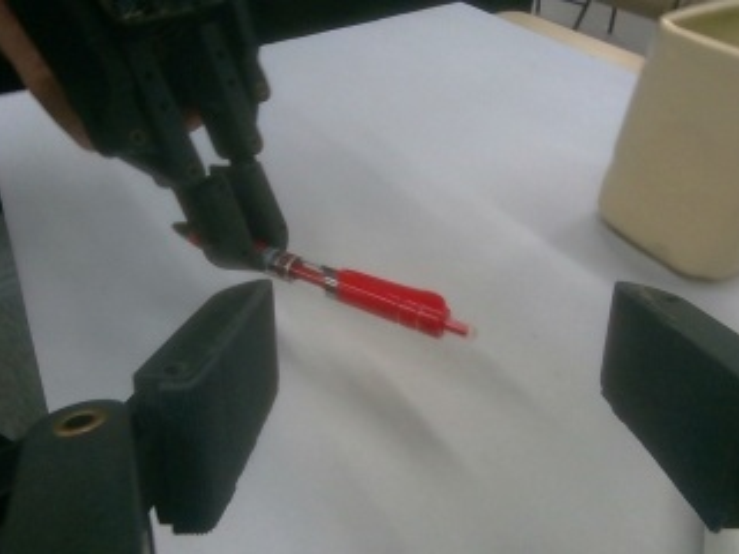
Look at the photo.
[request] i need the depth for point 608,61
Roughly is fine. Tell me briefly.
[reply] From the lens, point 608,61 is about 46 centimeters away.
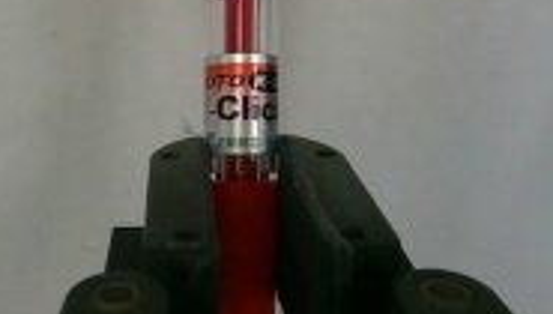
[request] i need the depth for point 411,159
Roughly is fine. Tell me briefly.
[reply] From the lens, point 411,159 is about 16 centimeters away.
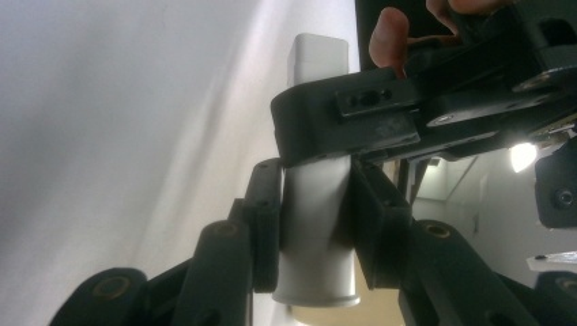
[request] i need the depth for point 506,101
Roughly is fine. Tell me briefly.
[reply] From the lens, point 506,101 is about 8 centimeters away.
